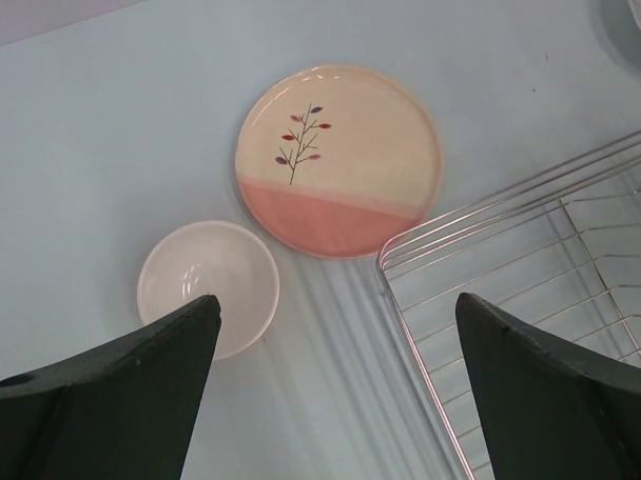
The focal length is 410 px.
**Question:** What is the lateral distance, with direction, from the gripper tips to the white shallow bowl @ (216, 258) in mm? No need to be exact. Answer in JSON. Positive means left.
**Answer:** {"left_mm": 116}

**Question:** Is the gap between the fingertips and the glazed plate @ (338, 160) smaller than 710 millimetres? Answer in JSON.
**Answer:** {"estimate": true}

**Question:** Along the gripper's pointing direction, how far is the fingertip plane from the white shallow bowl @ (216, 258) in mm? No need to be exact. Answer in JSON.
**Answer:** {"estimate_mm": 168}

